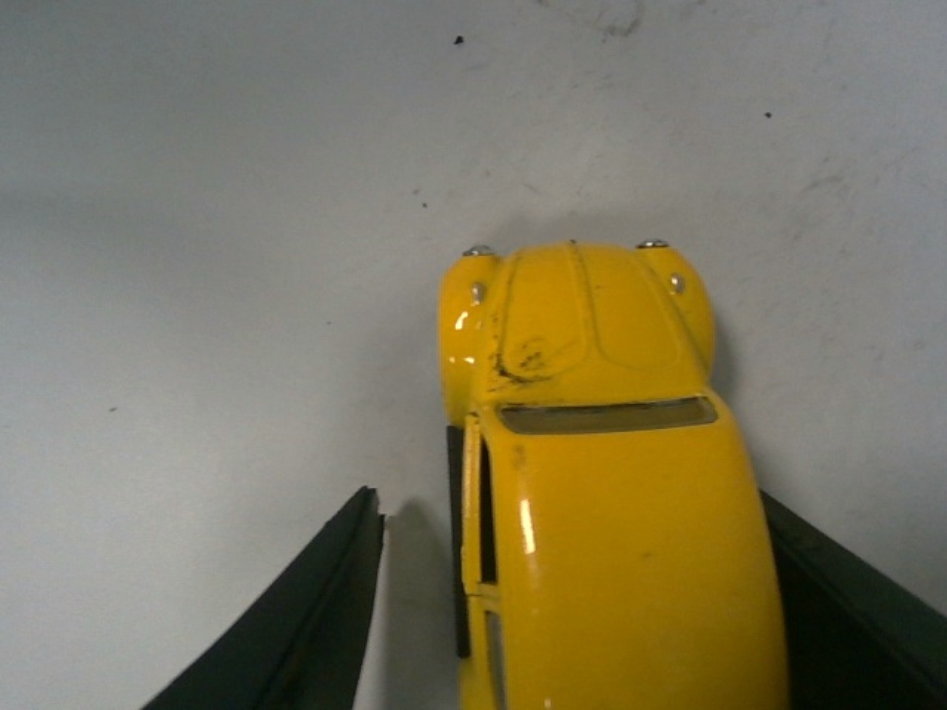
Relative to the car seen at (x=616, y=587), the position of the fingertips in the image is higher.
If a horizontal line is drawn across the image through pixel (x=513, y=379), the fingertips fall below it.
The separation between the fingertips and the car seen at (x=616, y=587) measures 3 cm.
